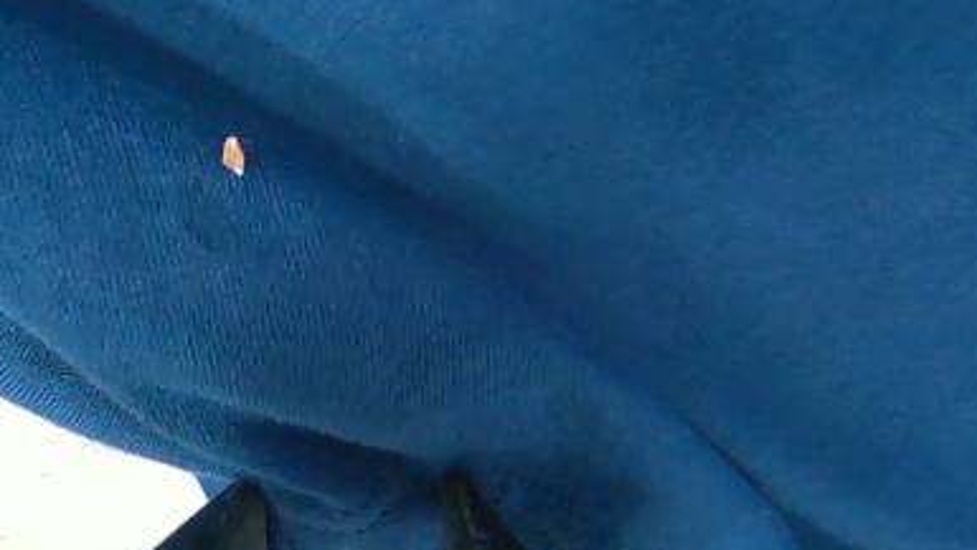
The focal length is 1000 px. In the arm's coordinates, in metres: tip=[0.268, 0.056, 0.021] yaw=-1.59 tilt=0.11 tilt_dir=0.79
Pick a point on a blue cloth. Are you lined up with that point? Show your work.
Blue cloth: pixel (706, 193)
Where the gripper would land: (349, 504)
Error right in the image ≈ 0.042 m
Error up in the image ≈ 0.054 m
Image right, in the arm's axes = (cos(yaw), sin(yaw)) = (cos(-1.59), sin(-1.59)) = (-0.019, -1.000)
Image up, in the arm's axes = (-sin(yaw), cos(yaw)) = (1.000, -0.019)
Move = error right × image right + error up × image up = 0.042 × (-0.019, -1.000) + 0.054 × (1.000, -0.019) = (0.053, -0.043) m
Target = tip + move = (0.268, 0.056) + (0.053, -0.043) = (0.321, 0.013) m
Distance to move = √(0.053² + (-0.043)²) = 0.068 m
Lined up (within 0.02 m)? 0.068 ≥ 0.02, so no
